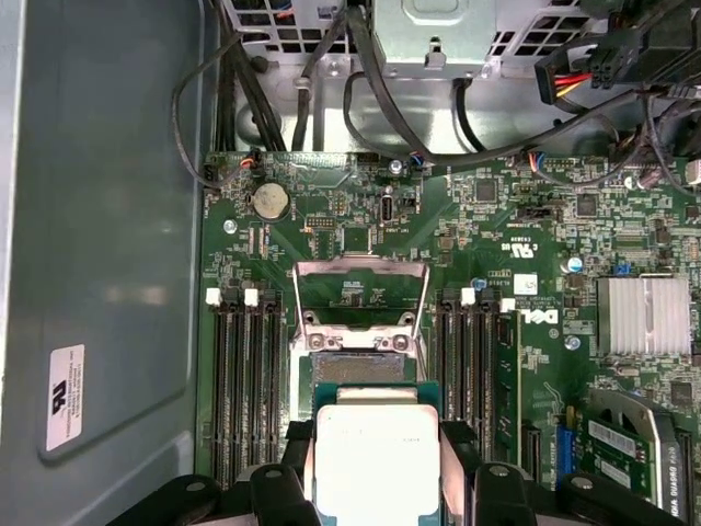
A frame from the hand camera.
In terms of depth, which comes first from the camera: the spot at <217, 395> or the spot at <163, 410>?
the spot at <163, 410>
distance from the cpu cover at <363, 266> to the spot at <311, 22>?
about 13.5 centimetres
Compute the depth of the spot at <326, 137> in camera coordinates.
about 26.6 centimetres
